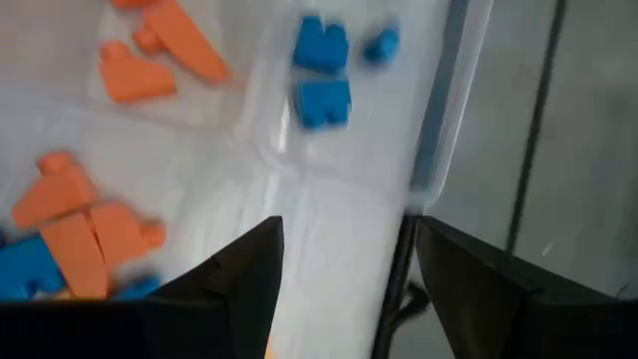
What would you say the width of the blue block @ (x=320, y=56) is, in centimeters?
About 6.2 cm.

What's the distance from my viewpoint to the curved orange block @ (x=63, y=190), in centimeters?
It's 31.7 cm away.

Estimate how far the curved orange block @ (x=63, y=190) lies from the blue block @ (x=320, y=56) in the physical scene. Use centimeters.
About 30.7 cm apart.

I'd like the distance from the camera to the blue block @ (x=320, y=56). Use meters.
Its depth is about 0.385 m.

